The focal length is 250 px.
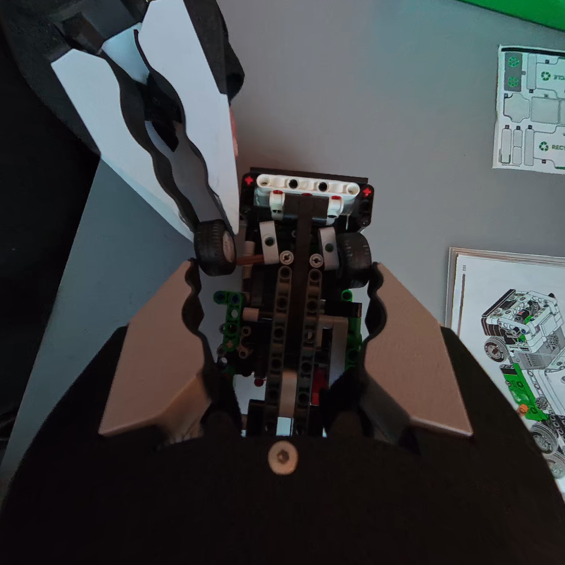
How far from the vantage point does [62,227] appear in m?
0.224

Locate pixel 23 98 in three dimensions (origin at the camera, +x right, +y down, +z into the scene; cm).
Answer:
(-19.0, -13.4, 19.0)

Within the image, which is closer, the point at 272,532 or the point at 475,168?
the point at 272,532

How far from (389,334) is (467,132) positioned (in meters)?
0.250

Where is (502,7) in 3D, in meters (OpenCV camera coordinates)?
(0.202, -0.251, 0.227)

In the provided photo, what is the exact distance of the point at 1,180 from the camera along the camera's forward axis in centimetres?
18.4

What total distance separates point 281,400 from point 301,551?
0.299ft

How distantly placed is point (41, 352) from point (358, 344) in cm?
26.3

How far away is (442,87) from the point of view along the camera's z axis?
0.229 meters

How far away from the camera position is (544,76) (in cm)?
22.7

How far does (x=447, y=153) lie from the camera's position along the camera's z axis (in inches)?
8.84

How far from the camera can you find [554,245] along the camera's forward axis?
0.216 meters

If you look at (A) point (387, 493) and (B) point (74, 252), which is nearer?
(A) point (387, 493)

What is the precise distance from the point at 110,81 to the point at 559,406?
0.366m

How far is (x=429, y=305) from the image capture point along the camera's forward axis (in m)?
0.215

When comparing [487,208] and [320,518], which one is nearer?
[320,518]

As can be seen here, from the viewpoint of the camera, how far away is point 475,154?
22.4 cm

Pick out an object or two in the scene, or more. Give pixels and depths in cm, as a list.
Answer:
- sticker sheet (543, 110): 22.5 cm
- brown axle (249, 259): 13.6 cm
- lego truck chassis (296, 310): 13.2 cm
- wheel (215, 247): 12.6 cm
